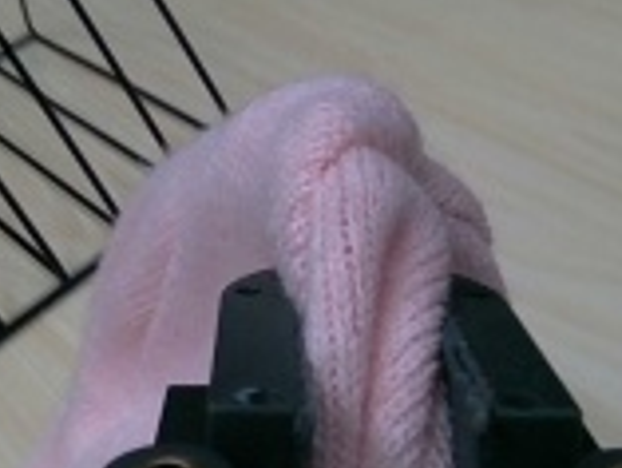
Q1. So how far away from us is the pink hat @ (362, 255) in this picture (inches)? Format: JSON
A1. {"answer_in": 4}

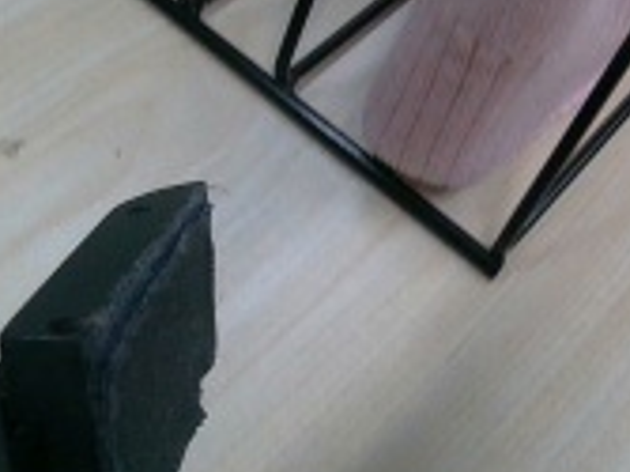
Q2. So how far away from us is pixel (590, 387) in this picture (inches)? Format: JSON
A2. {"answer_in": 7}

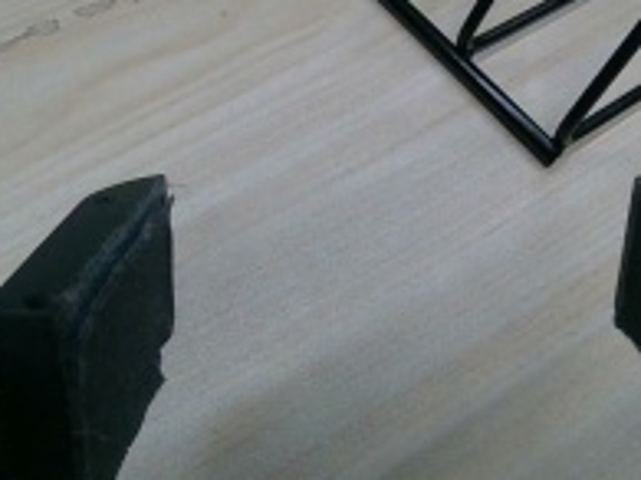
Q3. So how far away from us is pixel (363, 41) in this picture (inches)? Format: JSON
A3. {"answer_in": 7}

